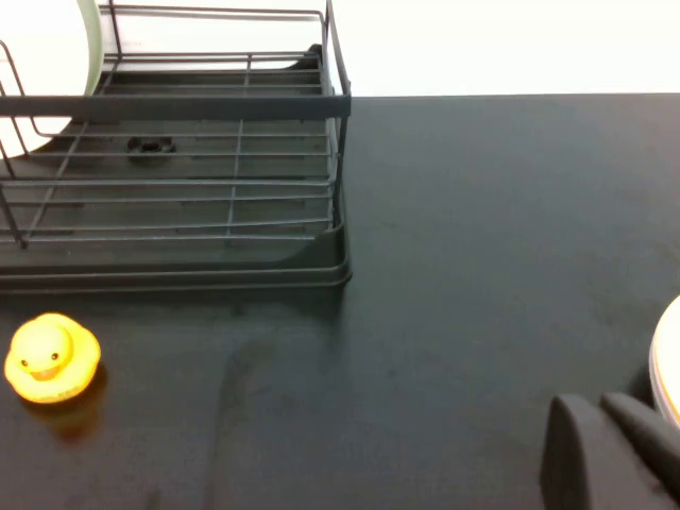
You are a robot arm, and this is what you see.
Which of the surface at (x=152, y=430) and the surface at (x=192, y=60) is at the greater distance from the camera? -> surface at (x=192, y=60)
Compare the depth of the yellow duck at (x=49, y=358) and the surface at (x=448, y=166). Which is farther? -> surface at (x=448, y=166)
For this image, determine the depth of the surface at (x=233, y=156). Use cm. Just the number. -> 54.0
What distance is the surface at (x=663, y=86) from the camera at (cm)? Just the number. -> 73.6
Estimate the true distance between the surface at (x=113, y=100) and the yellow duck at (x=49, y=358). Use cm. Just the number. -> 14.0
